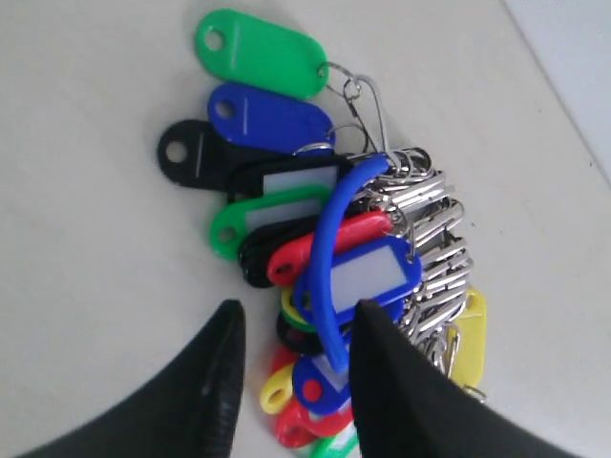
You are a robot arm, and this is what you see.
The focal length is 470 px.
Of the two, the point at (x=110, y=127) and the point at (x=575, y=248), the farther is the point at (x=575, y=248).
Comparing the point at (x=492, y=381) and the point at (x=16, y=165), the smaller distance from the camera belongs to the point at (x=16, y=165).
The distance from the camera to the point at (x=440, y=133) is 8 inches.
